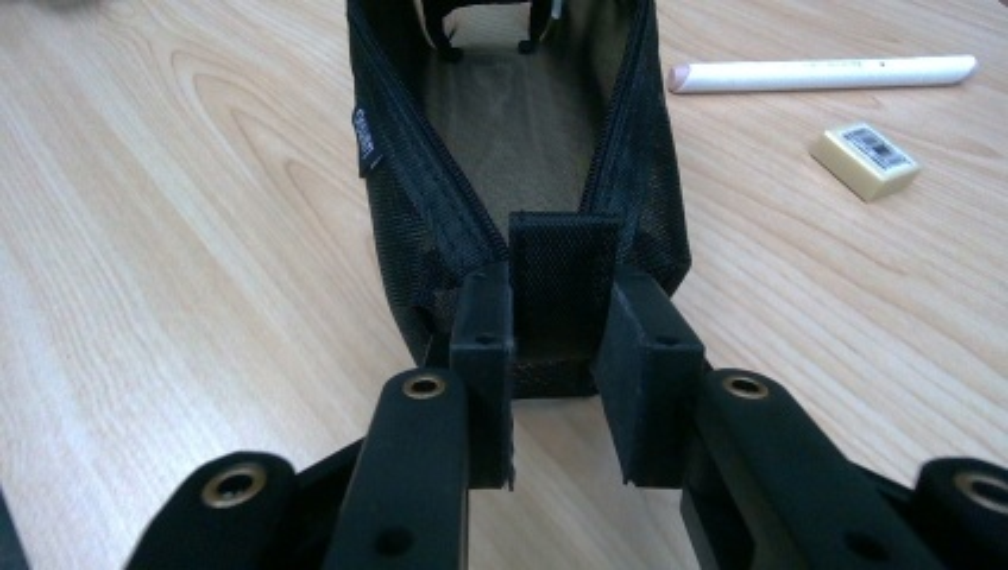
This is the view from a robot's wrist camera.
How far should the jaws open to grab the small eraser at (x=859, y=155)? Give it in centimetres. Just about 2.5 centimetres.
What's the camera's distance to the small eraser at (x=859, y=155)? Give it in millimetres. I'd say 203 millimetres.
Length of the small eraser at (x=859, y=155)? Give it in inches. It's 1.4 inches long.
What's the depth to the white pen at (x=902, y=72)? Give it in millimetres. The depth is 243 millimetres.
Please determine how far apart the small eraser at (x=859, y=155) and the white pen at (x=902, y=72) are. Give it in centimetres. About 8.0 centimetres.
